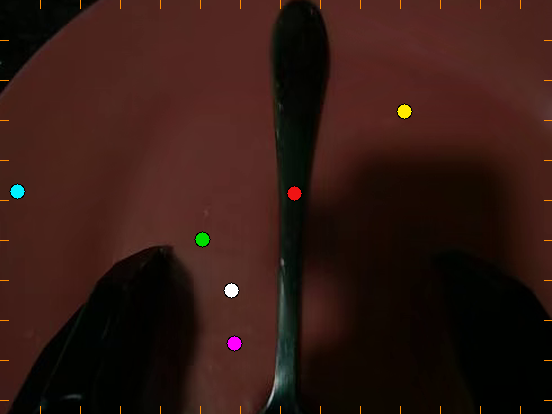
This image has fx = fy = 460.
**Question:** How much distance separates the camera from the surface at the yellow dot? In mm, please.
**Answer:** 127

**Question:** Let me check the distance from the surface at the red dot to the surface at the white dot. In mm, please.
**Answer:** 28

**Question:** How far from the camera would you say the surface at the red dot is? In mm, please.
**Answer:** 111

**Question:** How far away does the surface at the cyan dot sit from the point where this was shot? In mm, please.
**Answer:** 105

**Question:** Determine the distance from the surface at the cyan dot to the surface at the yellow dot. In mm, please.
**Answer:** 102

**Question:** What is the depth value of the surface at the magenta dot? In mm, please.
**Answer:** 103

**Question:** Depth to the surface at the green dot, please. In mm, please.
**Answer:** 112

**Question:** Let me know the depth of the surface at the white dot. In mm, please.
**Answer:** 107

